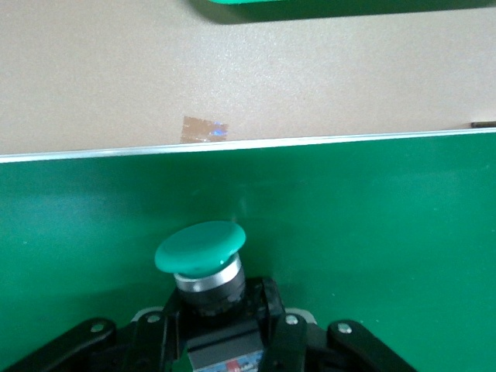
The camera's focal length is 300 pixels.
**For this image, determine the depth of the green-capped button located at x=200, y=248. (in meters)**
about 0.124m

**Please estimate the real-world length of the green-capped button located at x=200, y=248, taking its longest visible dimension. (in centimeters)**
about 3.9cm

